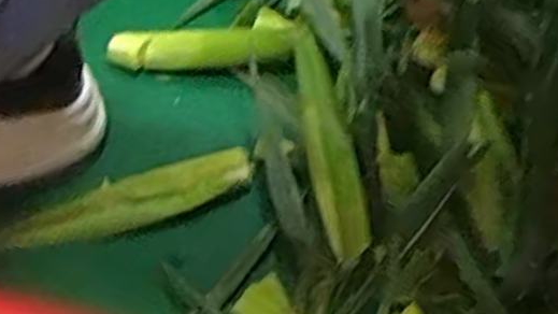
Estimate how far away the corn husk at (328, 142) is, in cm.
52.0
